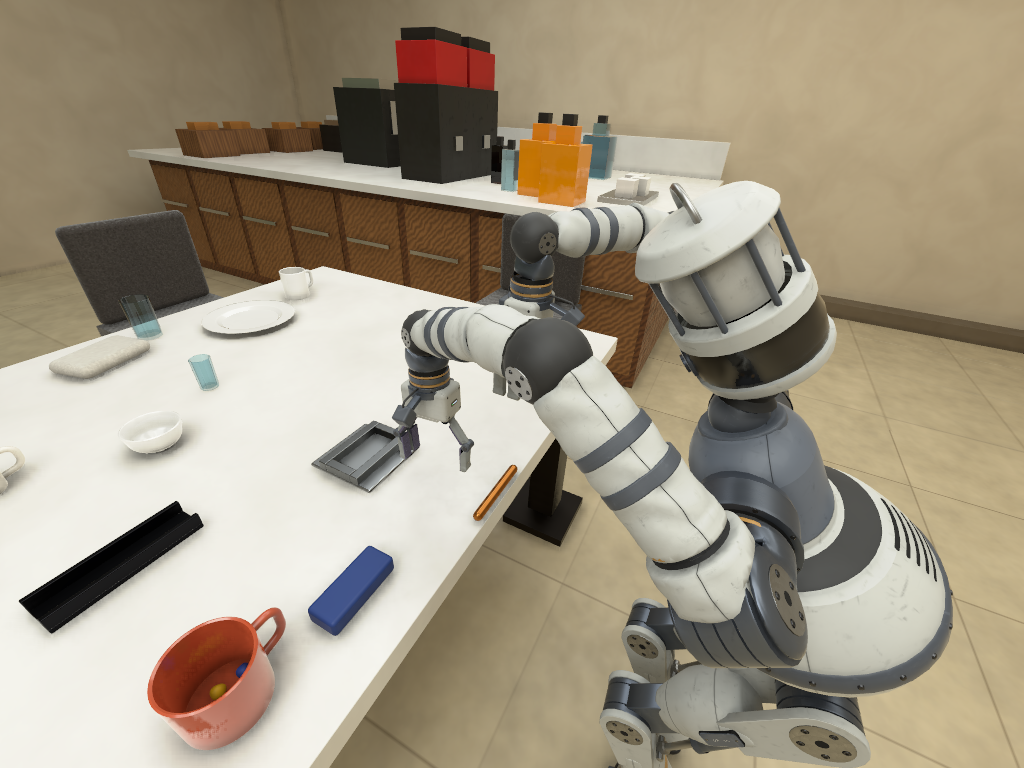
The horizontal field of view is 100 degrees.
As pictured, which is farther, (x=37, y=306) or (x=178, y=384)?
(x=37, y=306)

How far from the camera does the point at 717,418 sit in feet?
1.781

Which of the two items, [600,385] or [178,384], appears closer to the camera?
[600,385]

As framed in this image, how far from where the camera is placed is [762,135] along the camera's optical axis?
11.428 feet

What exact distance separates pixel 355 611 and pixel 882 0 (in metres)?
4.534

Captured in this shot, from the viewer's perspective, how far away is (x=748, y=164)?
11.844 feet

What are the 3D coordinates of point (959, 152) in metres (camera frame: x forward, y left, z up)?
(3.037, -3.131, 1.620)

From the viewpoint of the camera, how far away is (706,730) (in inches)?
26.79

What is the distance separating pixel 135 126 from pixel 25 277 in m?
1.684

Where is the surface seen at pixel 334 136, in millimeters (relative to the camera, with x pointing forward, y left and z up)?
(4071, 1665, 2321)

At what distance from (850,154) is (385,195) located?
11.347 ft

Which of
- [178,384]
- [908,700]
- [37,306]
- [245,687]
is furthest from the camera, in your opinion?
[37,306]

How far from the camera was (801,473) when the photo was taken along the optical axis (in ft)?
1.606

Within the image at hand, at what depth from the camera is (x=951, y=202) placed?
3168 millimetres

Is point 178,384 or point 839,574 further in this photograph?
point 178,384

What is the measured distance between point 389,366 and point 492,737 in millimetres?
988

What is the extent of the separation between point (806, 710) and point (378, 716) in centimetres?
101.0

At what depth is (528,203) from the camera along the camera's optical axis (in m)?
2.295

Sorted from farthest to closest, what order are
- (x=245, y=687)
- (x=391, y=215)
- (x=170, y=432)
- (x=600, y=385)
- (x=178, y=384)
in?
(x=391, y=215), (x=178, y=384), (x=170, y=432), (x=245, y=687), (x=600, y=385)

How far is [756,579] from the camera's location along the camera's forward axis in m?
0.373

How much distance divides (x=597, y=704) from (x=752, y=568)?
105.7 centimetres

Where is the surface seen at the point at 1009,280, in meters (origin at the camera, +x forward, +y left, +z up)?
(3.216, -3.686, 0.767)

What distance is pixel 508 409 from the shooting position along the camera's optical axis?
103.5 cm
